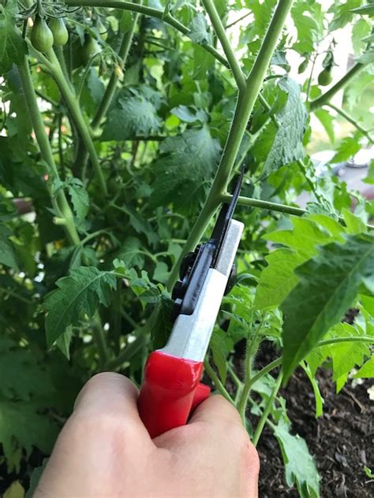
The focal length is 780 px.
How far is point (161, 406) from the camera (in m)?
0.625
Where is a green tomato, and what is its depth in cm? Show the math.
Pixel: (41, 35)
Opposite edges: (37, 14), (44, 51)
Size in the image = sqrt((44 - 37)^2 + (51 - 14)^2) = 38 px
Real size ≈ 3.4 cm
Depth = focal length * real size / size in the image = 780 * 3.4 / 38 = 69.8 cm
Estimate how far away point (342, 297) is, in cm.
50.5
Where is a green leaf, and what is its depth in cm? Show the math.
Pixel: (288, 129)
Opposite edges: (279, 167), (296, 83)
Size in the image = sqrt((296 - 279)^2 + (167 - 83)^2) = 86 px
Real size ≈ 7.6 cm
Depth = focal length * real size / size in the image = 780 * 7.6 / 86 = 68.9 cm
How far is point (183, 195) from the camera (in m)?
0.879
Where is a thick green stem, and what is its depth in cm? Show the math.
Pixel: (46, 152)
Opposite edges: (24, 57), (73, 243)
Size in the image = sqrt((73 - 24)^2 + (243 - 57)^2) = 192 px
Real size ≈ 20.4 cm
Depth = focal length * real size / size in the image = 780 * 20.4 / 192 = 82.9 cm
